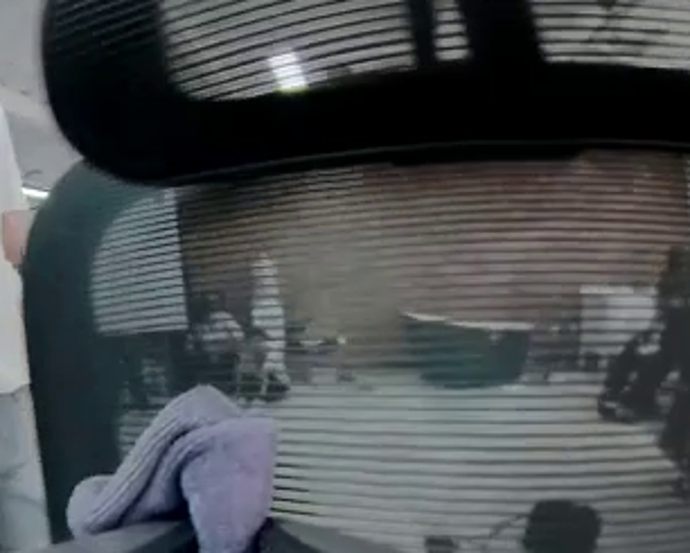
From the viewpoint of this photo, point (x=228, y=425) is 83 millimeters away.
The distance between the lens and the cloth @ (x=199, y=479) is 74 millimeters.
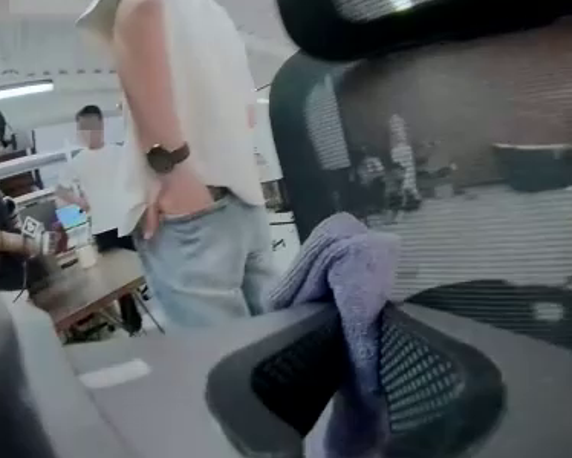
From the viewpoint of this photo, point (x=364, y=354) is 95 millimeters away.
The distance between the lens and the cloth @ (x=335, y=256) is 93 millimeters.
